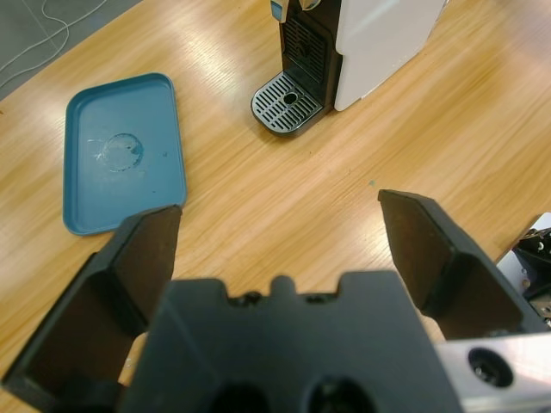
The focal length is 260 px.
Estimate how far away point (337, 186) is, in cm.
34.1
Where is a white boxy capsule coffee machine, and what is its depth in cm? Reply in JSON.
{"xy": [343, 46], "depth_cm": 25.3}
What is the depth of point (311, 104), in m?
0.345
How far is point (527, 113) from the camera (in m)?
0.347
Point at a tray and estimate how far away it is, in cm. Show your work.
Location: (123, 168)
Endpoints: (64, 160), (180, 146)
Size in pixels = sqrt((180 - 64)^2 + (160 - 146)^2) = 117 px
Actual size: about 17.0 cm
Depth = focal length * actual size / size in pixels = 260 * 17.0 / 117 = 37.8 cm
